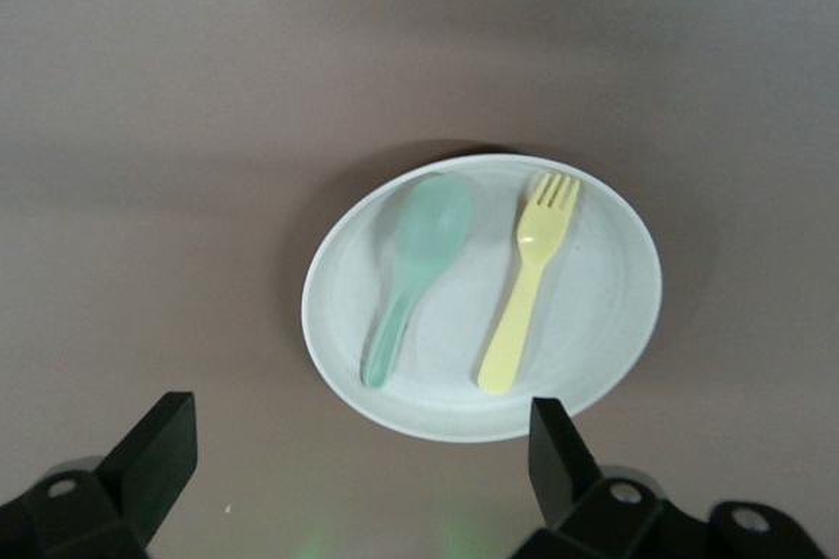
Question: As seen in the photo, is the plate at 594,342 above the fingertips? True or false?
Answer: True.

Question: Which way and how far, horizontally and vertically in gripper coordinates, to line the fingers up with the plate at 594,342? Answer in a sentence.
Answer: The sideways and vertical offset from the gripper's axis to the plate at 594,342 is 0.129m right and 0.031m down.

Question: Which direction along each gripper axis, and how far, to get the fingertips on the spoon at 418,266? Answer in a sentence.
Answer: In the end effector's own frame, reaching the spoon at 418,266 takes a move of 0.020m right, 0.023m up and 0.137m forward.

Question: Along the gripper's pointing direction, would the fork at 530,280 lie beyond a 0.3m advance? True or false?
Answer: false

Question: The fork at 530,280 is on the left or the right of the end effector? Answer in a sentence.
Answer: Compared with the jaws, the fork at 530,280 is off to the right.

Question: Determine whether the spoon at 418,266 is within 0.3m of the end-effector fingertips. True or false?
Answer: true

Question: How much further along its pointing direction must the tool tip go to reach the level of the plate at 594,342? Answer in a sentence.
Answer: Moving straight along its axis, the tool tip reaches the level of the plate at 594,342 after 0.179m.

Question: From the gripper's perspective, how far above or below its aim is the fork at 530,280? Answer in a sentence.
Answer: Aligning the fingers with the fork at 530,280, as seen in the wrist camera, takes a vertical move of 0.011m up.

